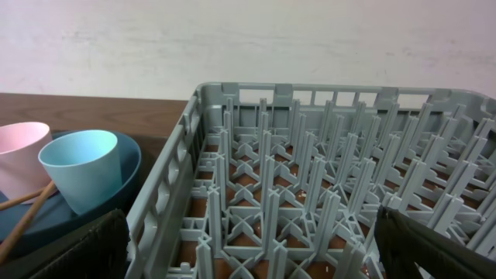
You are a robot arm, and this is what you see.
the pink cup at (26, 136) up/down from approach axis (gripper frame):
down by 5.4 cm
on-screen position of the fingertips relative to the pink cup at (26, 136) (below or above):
below
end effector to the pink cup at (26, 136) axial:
20.9 cm
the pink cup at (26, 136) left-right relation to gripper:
left
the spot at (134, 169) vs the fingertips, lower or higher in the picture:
higher
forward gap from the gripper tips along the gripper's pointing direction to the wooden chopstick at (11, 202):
15.2 cm
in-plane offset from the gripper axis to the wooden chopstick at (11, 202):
left by 26.5 cm; down by 11.1 cm
